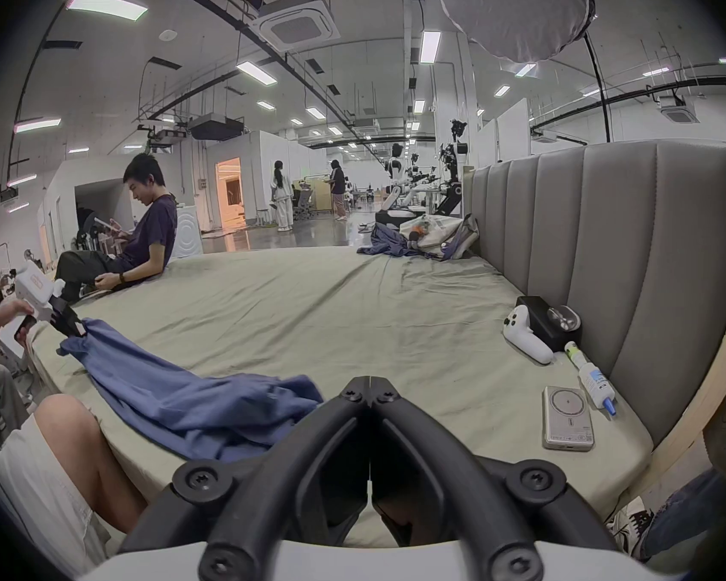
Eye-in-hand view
Is the distance from the camera to the point at <199, 291> greater than the distance to the point at <298, 302>? -> Yes
In terms of depth, which comes first from the camera: the point at <508, 440> or the point at <527, 310>? -> point at <508, 440>
If I'm looking through this camera, how far away is the point at <412, 397>? Use inches. -> 11.6
